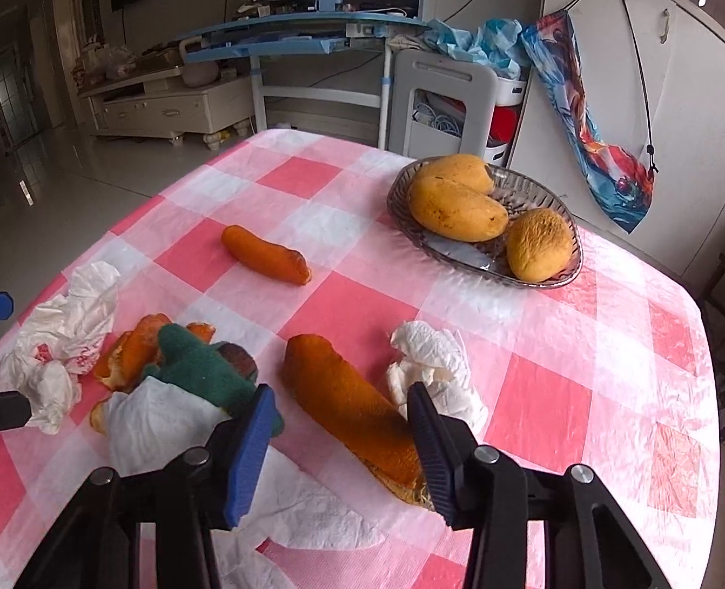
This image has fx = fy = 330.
| the blue desk seen at [309, 35] depth estimate (mm) | 690 |
| camera-to-long orange peel seen at [342, 403] distance (mm) | 122 |
| lens-to-point [196, 67] distance (mm) | 1040 |
| camera depth of the green scrap seen at [196, 365] (mm) | 114 |
| the small tissue seen at [428, 365] observed depth (mm) | 139 |
| depth at point [354, 122] (mm) | 1305 |
